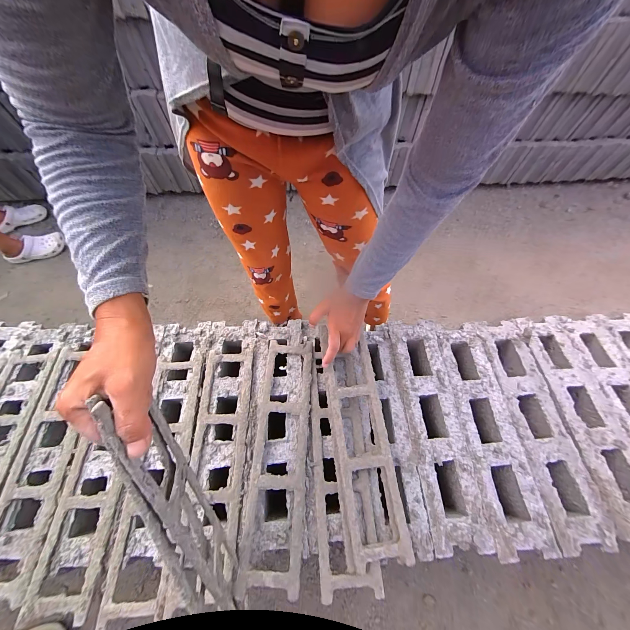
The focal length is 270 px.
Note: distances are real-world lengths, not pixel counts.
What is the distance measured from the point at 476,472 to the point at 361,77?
0.582 m

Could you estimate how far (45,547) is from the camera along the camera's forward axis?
390 millimetres

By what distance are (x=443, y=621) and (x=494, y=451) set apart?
0.586 meters

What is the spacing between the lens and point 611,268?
1.307 m

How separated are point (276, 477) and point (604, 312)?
155.6 centimetres

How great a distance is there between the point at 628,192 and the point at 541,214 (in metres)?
0.599

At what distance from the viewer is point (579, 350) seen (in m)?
0.570

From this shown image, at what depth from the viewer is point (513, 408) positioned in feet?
1.673

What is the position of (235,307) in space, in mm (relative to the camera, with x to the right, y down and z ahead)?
(-338, -30, 1133)

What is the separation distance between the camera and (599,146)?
1.366 m

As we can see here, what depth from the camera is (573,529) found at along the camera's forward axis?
41.9 centimetres

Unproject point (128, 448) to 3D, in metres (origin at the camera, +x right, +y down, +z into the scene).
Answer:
(-0.148, 0.106, 0.211)

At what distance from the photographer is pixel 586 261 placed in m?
1.297

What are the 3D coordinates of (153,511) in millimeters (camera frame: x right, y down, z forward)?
(-140, 170, 231)

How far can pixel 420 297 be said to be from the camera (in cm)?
120.7

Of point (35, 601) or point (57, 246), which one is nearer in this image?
point (35, 601)

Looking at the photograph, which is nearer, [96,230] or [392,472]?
[96,230]

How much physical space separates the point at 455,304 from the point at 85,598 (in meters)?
1.330

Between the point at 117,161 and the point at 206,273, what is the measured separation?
0.992 m

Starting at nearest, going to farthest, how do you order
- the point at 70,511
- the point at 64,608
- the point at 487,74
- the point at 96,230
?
the point at 487,74
the point at 96,230
the point at 64,608
the point at 70,511

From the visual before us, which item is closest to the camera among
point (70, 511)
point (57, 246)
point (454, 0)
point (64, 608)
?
point (454, 0)

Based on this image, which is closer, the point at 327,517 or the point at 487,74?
the point at 487,74

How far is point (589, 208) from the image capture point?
1.468m
